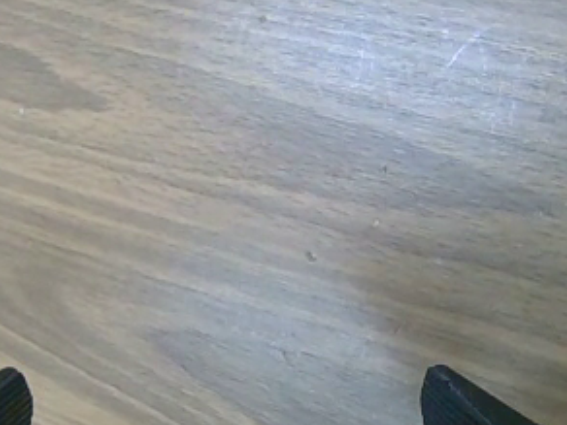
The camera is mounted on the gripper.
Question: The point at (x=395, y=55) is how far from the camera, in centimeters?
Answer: 19.1 cm

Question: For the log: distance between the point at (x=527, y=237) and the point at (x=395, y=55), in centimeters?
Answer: 5.4 cm

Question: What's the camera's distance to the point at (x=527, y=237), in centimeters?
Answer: 17.8 cm

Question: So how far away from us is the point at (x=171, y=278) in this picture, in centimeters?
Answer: 22.6 cm

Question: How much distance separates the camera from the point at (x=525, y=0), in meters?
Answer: 0.177 m

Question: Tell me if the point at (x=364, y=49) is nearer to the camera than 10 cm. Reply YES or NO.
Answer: NO

